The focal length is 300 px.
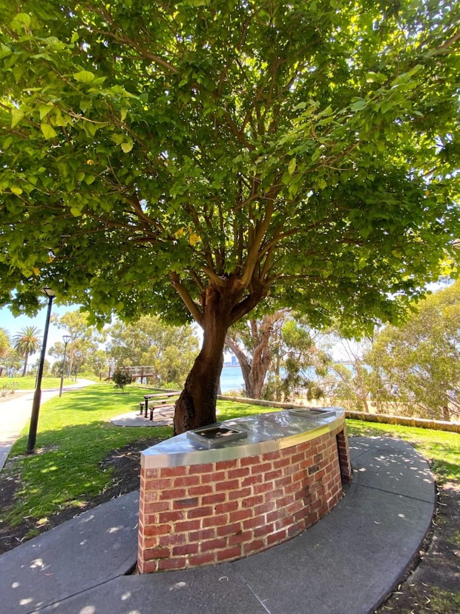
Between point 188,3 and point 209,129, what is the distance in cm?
145

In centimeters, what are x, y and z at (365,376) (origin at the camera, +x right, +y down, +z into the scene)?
(614, 312, 1370)

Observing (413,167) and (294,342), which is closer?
(413,167)

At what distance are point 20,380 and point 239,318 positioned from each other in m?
30.6

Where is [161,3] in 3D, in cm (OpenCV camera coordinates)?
(-70, -310, 310)

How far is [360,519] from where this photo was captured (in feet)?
9.86

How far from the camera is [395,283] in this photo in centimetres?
610

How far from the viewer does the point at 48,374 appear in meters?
53.2

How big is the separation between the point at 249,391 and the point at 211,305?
1107 centimetres

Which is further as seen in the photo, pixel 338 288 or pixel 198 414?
pixel 338 288

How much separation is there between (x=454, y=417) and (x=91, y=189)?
46.6 feet

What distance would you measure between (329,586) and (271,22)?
5.11 meters

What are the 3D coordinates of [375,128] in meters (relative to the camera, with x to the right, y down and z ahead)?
(1.06, -1.30, 2.22)

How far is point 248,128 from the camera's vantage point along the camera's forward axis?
530cm

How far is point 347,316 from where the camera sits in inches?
292

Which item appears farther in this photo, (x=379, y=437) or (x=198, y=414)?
(x=379, y=437)

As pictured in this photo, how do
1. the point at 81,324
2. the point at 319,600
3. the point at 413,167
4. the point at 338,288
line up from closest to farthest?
the point at 319,600, the point at 413,167, the point at 338,288, the point at 81,324

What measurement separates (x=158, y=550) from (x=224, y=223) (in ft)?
17.2

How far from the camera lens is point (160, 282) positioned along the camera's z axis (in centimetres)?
644

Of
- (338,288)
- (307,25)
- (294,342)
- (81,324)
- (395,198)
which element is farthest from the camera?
(81,324)

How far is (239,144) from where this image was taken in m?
4.32

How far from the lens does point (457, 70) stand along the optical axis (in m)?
3.27

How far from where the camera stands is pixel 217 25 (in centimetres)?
325
